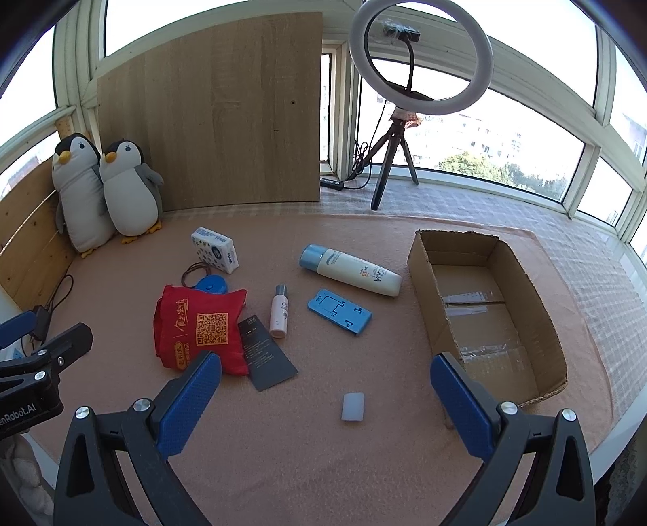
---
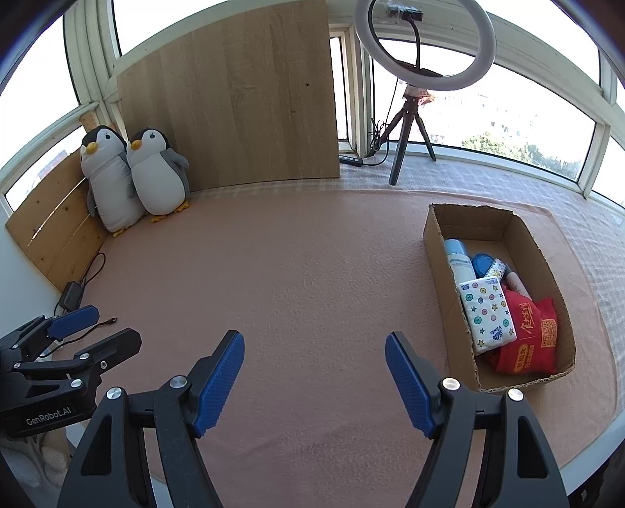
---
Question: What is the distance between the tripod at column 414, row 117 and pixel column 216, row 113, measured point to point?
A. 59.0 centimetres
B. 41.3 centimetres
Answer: B.

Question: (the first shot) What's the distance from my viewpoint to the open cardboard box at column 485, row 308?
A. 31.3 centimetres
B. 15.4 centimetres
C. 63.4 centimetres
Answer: A.

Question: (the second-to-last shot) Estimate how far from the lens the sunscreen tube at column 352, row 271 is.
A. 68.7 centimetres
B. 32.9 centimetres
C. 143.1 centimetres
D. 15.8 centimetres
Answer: B.

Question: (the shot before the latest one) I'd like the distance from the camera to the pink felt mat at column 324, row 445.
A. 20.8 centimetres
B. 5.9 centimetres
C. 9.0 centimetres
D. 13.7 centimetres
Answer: A.

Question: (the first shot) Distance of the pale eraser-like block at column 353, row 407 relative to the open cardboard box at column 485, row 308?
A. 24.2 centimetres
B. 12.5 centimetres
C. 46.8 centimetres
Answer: A.

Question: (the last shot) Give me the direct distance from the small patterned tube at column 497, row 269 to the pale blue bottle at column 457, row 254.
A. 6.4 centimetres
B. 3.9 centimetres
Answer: A.

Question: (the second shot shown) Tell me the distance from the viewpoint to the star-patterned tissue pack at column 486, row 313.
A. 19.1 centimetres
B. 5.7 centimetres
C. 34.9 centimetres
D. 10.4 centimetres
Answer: A.

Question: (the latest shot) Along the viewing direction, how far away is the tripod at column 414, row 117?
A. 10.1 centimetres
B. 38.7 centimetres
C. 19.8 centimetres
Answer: B.

